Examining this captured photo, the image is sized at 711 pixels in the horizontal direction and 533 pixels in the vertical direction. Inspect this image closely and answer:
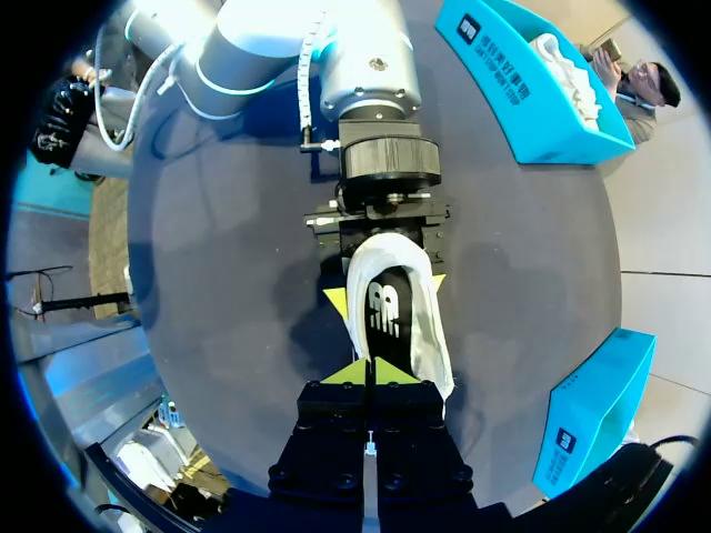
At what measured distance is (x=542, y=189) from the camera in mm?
289

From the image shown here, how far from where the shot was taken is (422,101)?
26.6 cm

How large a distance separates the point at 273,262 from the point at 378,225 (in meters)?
0.131

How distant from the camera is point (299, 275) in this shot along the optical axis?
25.7 cm

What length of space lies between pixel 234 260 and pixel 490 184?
1.142ft

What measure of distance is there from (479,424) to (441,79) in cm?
56.0

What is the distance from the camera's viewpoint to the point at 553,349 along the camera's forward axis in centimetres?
29.9

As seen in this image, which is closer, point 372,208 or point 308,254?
point 372,208

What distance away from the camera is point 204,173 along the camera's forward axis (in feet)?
0.785

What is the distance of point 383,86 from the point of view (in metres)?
0.142

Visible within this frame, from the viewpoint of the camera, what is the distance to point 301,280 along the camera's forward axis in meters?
0.257

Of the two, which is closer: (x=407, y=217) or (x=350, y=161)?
(x=350, y=161)

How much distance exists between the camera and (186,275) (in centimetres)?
24.1

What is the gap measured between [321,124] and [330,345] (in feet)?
0.910

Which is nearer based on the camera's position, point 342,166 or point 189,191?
point 342,166

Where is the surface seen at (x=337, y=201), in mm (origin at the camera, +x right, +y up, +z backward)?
(-30, 63, -197)

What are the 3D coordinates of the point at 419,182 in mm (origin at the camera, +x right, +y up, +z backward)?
(31, 58, -140)

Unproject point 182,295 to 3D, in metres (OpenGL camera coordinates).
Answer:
(-0.256, -0.031, -0.240)

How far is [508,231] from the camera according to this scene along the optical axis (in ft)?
0.926

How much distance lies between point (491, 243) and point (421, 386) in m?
0.254

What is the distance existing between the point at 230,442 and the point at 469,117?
0.630 m

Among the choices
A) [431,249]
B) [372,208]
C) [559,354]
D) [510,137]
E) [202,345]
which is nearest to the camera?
[372,208]

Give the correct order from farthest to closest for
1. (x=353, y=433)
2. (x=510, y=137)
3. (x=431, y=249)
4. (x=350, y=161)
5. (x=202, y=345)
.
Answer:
(x=510, y=137)
(x=202, y=345)
(x=431, y=249)
(x=350, y=161)
(x=353, y=433)
